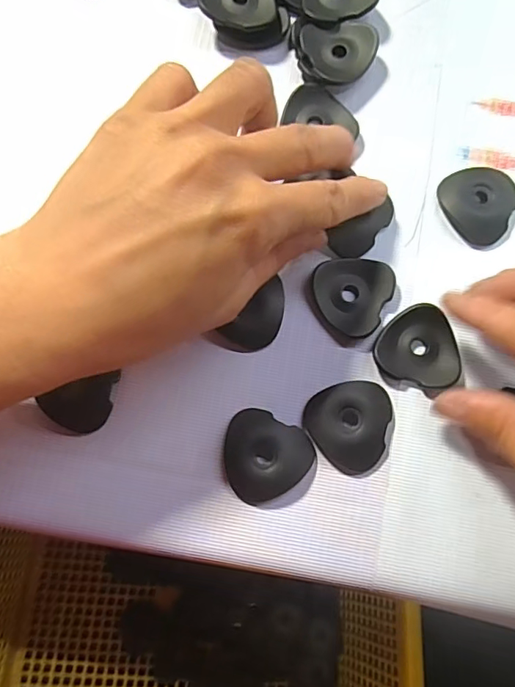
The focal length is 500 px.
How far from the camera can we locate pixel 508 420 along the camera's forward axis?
0.574 ft

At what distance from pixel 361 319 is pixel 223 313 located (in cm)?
6.4

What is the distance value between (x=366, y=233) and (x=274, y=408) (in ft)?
0.285

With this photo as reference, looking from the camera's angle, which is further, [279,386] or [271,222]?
[279,386]

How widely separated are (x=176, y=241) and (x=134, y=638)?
0.358 meters

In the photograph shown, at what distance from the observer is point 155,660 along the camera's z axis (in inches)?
15.02

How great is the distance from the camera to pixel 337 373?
21.1 cm

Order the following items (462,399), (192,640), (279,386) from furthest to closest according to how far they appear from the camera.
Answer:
(192,640), (279,386), (462,399)

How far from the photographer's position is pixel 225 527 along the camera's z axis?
0.648ft

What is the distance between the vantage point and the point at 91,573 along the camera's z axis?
396 mm

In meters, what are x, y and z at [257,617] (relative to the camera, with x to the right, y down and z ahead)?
(0.000, 0.216, 0.392)

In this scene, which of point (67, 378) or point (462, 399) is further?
point (462, 399)

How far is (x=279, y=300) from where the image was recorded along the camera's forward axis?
8.34 inches

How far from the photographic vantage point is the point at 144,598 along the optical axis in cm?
39.5

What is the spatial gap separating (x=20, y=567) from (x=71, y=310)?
326 mm

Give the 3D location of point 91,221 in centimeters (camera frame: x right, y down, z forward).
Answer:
(-4.9, -3.6, 14.7)

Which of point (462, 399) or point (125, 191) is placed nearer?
point (125, 191)

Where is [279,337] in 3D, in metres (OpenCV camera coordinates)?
(0.009, -0.002, 0.211)

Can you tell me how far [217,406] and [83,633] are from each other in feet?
0.939

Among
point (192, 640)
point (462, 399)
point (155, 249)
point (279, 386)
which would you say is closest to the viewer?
point (155, 249)

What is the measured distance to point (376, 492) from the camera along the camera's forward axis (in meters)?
0.201

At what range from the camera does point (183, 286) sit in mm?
150

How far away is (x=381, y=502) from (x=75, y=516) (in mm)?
123
